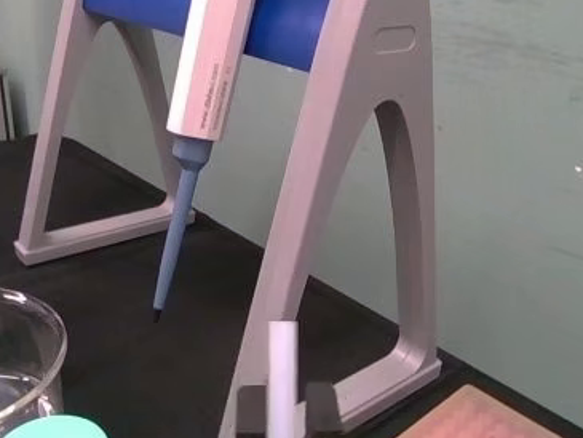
Quick one: the point at <120, 8> or the point at <294, 31>, which is farther out from the camera?
[A] the point at <120, 8>
[B] the point at <294, 31>
[A]
Quick one: the point at <345, 226> or the point at <7, 238>, which is farther out from the camera?
[A] the point at <7, 238>
[B] the point at <345, 226>
[B]
Quick one: the point at <214, 96> or the point at <443, 366>, which is farther out from the camera?
[A] the point at <214, 96>
[B] the point at <443, 366>
[B]
Please report the distance between the lens and the point at <35, 160>.
[A] 757 millimetres
[B] 492 millimetres
[C] 319 millimetres
[B]
